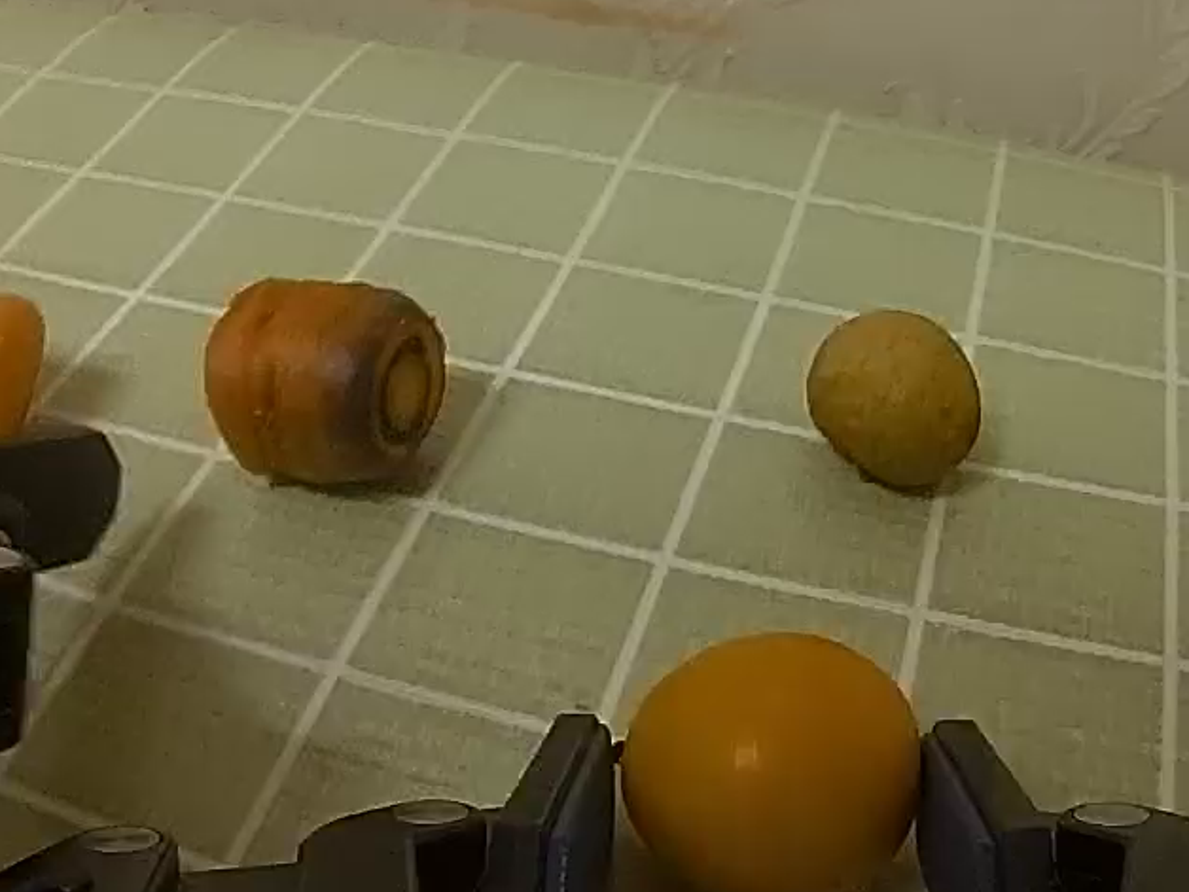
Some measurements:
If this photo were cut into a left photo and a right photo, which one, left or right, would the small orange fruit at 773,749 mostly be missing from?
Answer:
Left
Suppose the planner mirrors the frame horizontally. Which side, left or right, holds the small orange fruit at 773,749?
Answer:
Left
